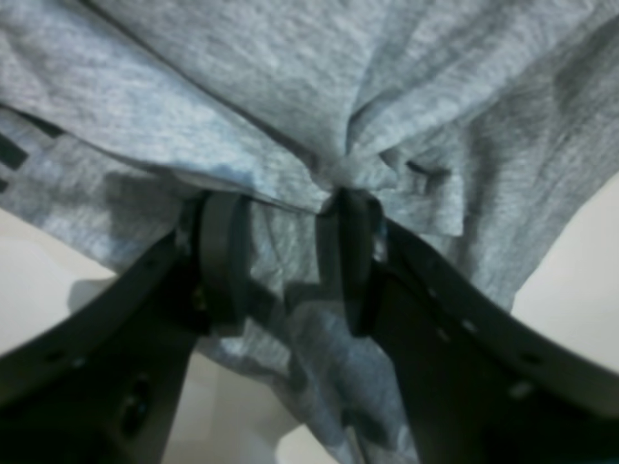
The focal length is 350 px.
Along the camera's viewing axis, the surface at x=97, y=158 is 9.9 cm out.
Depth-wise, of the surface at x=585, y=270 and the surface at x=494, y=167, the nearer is the surface at x=494, y=167.
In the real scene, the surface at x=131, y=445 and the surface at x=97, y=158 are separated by 7.4 cm, point to point.
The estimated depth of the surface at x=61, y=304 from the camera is 11.4 cm.
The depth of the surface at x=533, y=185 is 11.7 cm.
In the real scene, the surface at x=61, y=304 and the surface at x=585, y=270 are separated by 19.5 cm, point to point.
